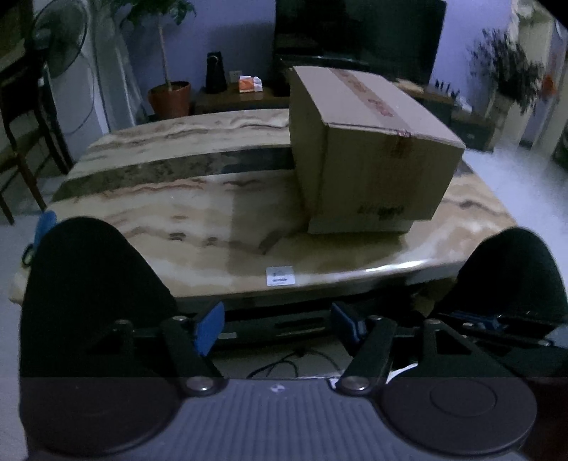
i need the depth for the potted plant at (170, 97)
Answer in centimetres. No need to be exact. 113 cm
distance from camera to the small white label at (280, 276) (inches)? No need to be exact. 16 in
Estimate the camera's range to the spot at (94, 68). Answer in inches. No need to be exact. 35 in
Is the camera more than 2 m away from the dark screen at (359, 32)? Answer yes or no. No
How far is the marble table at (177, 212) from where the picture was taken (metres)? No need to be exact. 0.49 m
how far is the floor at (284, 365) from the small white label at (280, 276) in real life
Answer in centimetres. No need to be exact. 40 cm
